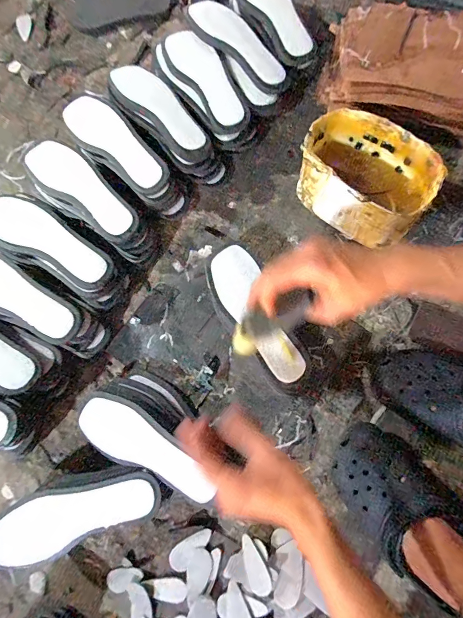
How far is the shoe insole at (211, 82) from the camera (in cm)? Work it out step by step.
Edges: (170, 34), (244, 129)
Actual size ≈ 20.5 cm
Apparent size = √((244 − 170)² + (129 − 34)²) = 120 px
Focal length ≈ 350 px
Depth = focal length × actual size / apparent size = 350 × 20.5 / 120 = 59.8 cm
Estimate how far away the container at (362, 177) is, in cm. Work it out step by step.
Edges: (306, 133), (427, 208)
Actual size ≈ 22.2 cm
Apparent size = √((427 − 306)² + (208 − 133)²) = 142 px
Depth = focal length × actual size / apparent size = 350 × 22.2 / 142 = 54.7 cm
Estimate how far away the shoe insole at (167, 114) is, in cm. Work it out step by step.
Edges: (111, 71), (212, 155)
Actual size ≈ 22.2 cm
Apparent size = √((212 − 111)² + (155 − 71)²) = 131 px
Depth = focal length × actual size / apparent size = 350 × 22.2 / 131 = 59.3 cm
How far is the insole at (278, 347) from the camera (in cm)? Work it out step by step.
Edges: (217, 252), (294, 394)
Actual size ≈ 23.5 cm
Apparent size = √((294 − 217)² + (394 − 252)²) = 162 px
Depth = focal length × actual size / apparent size = 350 × 23.5 / 162 = 50.8 cm
